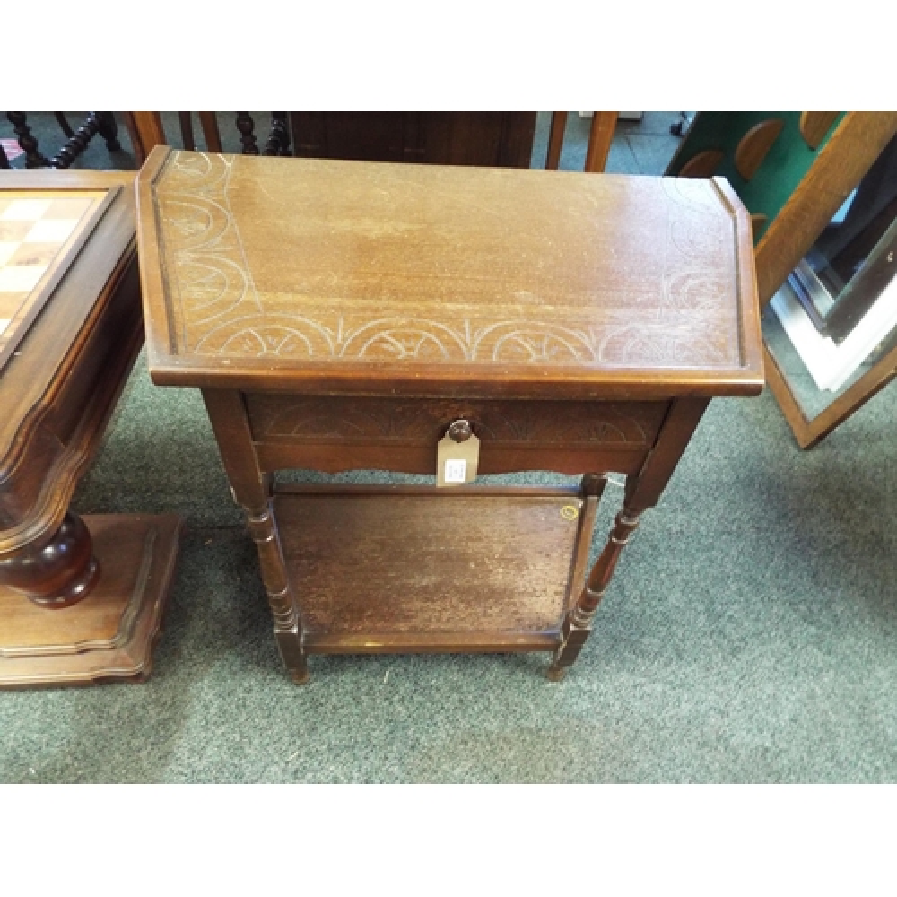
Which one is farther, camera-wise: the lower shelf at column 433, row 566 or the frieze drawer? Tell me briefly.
The lower shelf, I'd say.

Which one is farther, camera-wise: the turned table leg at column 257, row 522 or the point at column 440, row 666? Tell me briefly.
The point at column 440, row 666, I'd say.

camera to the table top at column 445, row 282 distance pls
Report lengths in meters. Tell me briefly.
Somewhere near 0.843m.

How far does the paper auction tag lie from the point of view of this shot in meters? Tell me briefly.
I'd say 0.866m.

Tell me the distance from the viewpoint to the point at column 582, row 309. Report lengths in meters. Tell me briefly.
It's roughly 0.829m from the lens.

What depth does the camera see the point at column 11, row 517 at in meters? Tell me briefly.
0.910m from the camera.

